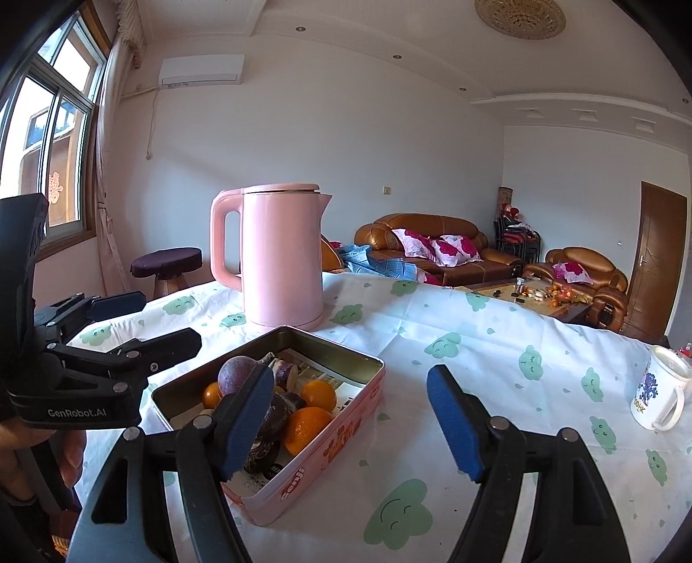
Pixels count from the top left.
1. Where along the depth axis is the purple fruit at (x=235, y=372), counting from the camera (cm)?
21 cm
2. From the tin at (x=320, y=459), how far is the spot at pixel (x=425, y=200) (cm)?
345 cm
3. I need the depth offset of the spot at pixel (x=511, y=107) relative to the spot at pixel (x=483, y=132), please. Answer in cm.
-64 cm
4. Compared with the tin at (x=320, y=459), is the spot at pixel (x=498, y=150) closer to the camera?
no
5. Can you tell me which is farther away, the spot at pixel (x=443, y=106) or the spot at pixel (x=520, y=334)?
the spot at pixel (x=443, y=106)
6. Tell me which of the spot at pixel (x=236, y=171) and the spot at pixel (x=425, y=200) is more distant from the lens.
the spot at pixel (x=425, y=200)
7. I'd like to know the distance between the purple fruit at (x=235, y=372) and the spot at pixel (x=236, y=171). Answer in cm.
240 cm
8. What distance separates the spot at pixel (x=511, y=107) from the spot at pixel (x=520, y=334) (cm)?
431 cm
